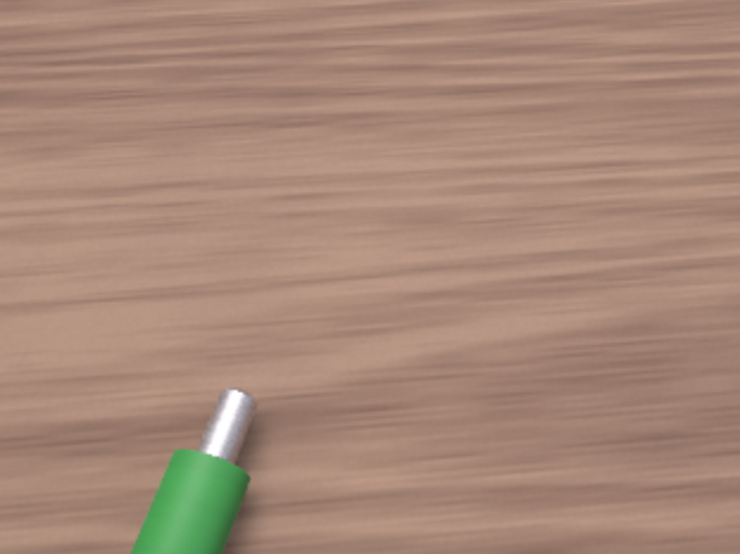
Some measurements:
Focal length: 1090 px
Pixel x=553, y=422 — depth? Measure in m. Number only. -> 0.158
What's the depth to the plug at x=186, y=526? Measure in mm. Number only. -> 143
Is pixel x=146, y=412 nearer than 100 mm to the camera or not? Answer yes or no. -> No.
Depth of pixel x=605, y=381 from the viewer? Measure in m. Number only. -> 0.160
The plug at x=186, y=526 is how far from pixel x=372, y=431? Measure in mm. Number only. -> 30
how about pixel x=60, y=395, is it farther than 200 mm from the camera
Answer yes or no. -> No.
